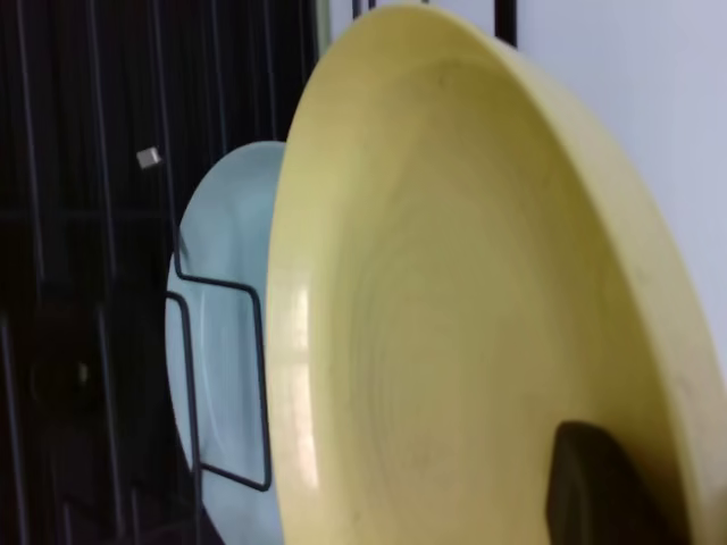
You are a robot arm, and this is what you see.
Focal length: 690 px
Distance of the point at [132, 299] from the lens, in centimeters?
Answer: Roughly 32.2 cm from the viewpoint.
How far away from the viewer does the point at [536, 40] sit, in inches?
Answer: Looks like 11.9 in.
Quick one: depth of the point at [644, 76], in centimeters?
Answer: 26.1 cm, roughly.
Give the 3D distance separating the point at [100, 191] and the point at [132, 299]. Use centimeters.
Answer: Best guess: 5.1 cm.
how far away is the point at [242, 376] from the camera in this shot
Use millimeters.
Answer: Roughly 317 mm from the viewpoint.
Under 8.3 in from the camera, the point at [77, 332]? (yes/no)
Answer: No.
